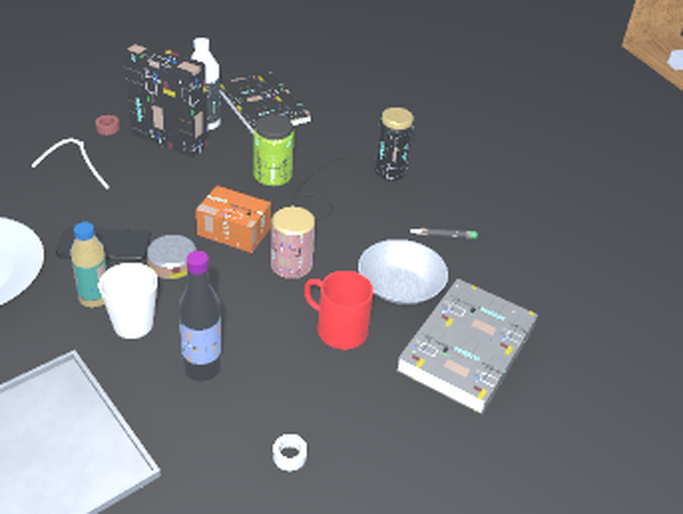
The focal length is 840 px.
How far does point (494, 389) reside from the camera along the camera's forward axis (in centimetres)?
131.0

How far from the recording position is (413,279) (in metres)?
1.50

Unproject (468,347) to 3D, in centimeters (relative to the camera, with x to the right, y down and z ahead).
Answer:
(20.3, 14.3, 135.2)

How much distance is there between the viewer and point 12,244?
148.2 cm

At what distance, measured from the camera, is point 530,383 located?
4.424 feet

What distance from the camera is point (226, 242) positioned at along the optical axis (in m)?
1.53

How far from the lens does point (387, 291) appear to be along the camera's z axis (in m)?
1.47

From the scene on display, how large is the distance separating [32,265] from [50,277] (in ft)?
0.12

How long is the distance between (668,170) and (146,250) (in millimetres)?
1117

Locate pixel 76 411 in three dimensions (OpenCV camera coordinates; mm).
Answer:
(-390, 226, 1242)

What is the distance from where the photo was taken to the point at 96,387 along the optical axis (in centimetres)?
126.2

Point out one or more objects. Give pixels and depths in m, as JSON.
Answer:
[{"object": "book", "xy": [261, 100], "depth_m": 1.874}, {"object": "can", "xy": [291, 242], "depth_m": 1.419}, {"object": "phone", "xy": [114, 244], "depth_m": 1.503}, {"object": "box", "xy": [233, 218], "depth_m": 1.494}]

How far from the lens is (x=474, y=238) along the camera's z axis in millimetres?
1592

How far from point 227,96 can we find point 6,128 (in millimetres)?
478

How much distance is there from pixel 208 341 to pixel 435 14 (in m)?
1.39
